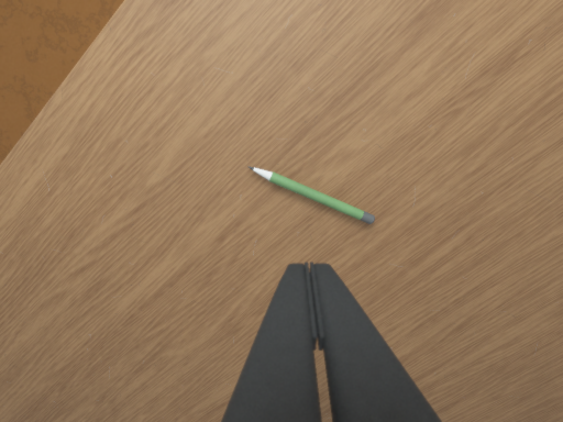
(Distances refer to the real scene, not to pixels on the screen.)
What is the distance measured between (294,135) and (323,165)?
28mm

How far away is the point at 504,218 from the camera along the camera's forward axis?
0.20 m

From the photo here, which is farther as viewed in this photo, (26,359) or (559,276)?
(26,359)

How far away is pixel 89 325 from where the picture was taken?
0.23m

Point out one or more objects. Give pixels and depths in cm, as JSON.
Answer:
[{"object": "pen", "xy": [316, 196], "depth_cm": 18.5}]

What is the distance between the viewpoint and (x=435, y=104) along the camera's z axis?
0.17 m

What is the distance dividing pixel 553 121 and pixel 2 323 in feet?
1.45

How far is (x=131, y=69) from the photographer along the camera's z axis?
0.17 m

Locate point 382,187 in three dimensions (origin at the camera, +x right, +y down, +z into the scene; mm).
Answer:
(70, -17, 190)

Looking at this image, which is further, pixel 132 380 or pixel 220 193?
pixel 132 380

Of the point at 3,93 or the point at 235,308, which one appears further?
the point at 3,93

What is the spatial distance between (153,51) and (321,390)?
0.981ft

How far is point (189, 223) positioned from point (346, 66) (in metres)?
0.15

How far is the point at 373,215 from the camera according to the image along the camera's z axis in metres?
0.19

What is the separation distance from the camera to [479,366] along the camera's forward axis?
23.9 centimetres

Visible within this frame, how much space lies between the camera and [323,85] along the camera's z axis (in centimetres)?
17.0

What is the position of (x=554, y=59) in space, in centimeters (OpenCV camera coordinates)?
(16.5, -9.1, 16.4)

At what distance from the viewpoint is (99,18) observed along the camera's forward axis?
888 mm
